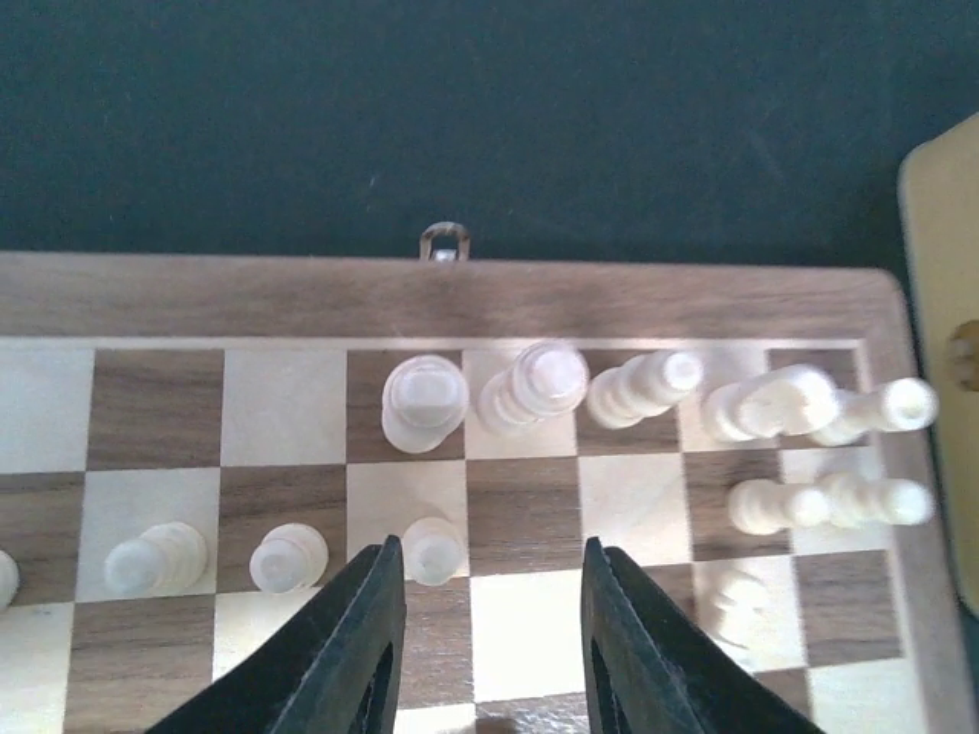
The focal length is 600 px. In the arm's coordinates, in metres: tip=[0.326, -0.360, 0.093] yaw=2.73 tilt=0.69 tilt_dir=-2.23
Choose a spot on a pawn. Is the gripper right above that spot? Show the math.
Pawn: pixel (433, 551)
Where the gripper would land: (465, 560)
Offset right in the picture ≈ -0.007 m
Offset up in the picture ≈ 0.001 m
Picture right, in the arm's axes = (cos(yaw), sin(yaw)) = (cos(2.73), sin(2.73)) = (-0.916, 0.400)
Picture up, in the arm's axes = (-sin(yaw), cos(yaw)) = (-0.400, -0.916)
Move = offset right * picture right + offset up * picture up = -0.007 * (-0.916, 0.400) + 0.001 * (-0.400, -0.916) = (0.006, -0.004) m
Target = tip + move = (0.326, -0.360) + (0.006, -0.004) = (0.332, -0.364) m
Distance to move = sqrt(0.006^2 + (-0.004)^2) = 0.007 m
Lined up (within 0.02 m)? 0.007 < 0.02, so yes
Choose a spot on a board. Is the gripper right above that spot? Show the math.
Board: pixel (230, 294)
Where the gripper would land: (465, 560)
Offset right in the picture ≈ -0.060 m
Offset up in the picture ≈ 0.064 m
Picture right, in the arm's axes = (cos(yaw), sin(yaw)) = (cos(2.73), sin(2.73)) = (-0.916, 0.400)
Picture up, in the arm's axes = (-sin(yaw), cos(yaw)) = (-0.400, -0.916)
Move = offset right * picture right + offset up * picture up = -0.060 * (-0.916, 0.400) + 0.064 * (-0.400, -0.916) = (0.029, -0.083) m
Target = tip + move = (0.326, -0.360) + (0.029, -0.083) = (0.355, -0.443) m
Distance to move = sqrt(0.029^2 + (-0.083)^2) = 0.088 m
Lined up (within 0.02 m)? 0.088 >= 0.02, so no
